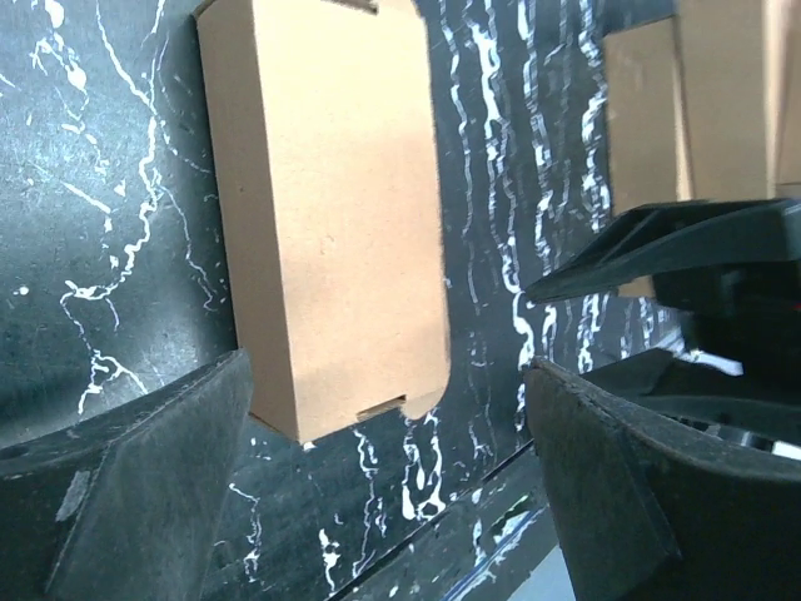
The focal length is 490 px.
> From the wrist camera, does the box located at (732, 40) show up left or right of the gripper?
right
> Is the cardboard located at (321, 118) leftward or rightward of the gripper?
left
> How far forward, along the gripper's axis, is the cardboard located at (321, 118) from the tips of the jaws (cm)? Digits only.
10.0
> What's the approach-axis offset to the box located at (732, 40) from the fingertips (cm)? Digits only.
34.6
